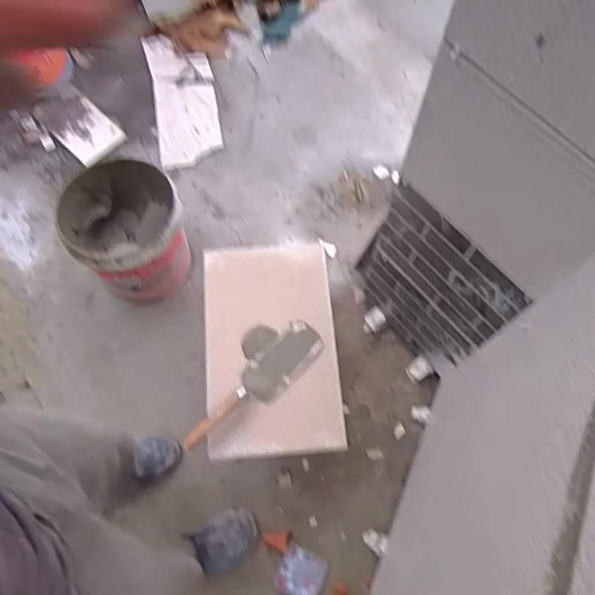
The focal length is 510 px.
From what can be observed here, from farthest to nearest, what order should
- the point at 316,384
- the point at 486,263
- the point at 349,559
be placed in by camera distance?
1. the point at 349,559
2. the point at 316,384
3. the point at 486,263

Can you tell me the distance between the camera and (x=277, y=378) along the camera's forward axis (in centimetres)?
113.2

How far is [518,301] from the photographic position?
0.909m

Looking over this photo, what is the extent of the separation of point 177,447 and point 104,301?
490 mm

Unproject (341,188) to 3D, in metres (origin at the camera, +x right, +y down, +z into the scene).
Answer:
(0.150, -0.374, 1.741)

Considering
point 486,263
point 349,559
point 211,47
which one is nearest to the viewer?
point 486,263

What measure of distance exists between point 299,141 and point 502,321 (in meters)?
1.076

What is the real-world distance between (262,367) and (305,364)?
98mm

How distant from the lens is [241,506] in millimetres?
1358

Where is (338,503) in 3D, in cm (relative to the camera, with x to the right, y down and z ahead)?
(11.1, 55.7, 137.4)

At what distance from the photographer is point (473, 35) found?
0.656 meters

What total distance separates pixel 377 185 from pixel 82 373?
43.35 inches

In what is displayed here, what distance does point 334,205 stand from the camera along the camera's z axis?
171.8 cm

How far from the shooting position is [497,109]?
2.361 ft

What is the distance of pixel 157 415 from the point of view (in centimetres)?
148.8

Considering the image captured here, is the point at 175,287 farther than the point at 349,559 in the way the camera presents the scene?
Yes

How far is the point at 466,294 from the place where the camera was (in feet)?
3.460

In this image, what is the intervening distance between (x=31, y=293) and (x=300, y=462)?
0.998 m

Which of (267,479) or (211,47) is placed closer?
(267,479)

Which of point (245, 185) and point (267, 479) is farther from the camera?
point (245, 185)

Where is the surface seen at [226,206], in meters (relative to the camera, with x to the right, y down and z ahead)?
(-0.237, -0.304, 1.702)

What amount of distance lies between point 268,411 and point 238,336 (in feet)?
0.607

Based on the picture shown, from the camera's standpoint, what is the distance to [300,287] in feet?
3.966
